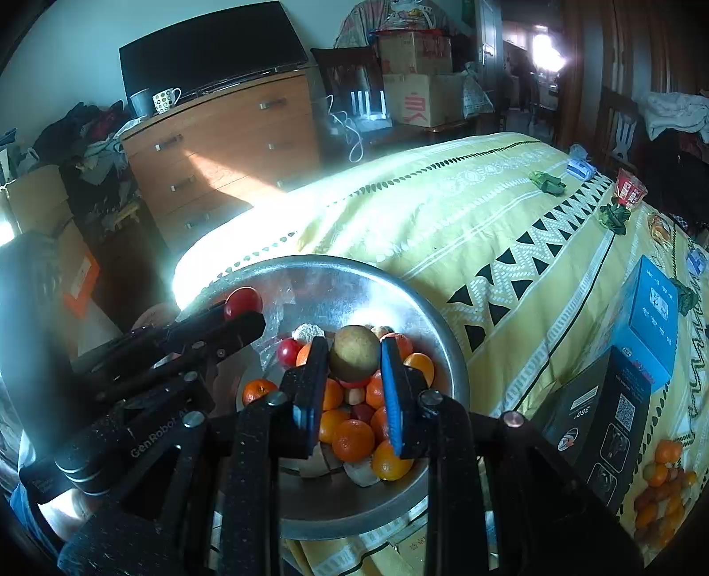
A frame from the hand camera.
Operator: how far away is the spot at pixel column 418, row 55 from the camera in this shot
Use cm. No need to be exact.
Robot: 107 centimeters.
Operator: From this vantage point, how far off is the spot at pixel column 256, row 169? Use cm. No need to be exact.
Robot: 101 centimeters.
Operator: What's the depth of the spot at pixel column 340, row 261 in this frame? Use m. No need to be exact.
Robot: 0.31 meters.
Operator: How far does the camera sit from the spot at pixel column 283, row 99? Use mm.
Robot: 885 millimeters.
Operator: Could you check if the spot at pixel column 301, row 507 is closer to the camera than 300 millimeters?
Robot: Yes.
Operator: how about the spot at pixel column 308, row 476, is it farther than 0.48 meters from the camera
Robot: No.
